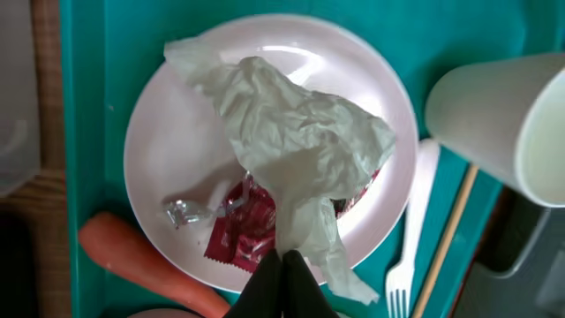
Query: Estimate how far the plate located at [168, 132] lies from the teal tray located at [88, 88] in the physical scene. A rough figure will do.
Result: Around 5 centimetres, point to point.
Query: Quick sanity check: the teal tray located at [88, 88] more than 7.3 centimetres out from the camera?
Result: Yes.
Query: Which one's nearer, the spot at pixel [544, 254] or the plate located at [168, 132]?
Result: The plate located at [168, 132].
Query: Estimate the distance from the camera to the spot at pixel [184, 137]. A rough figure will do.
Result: The depth is 18 centimetres.
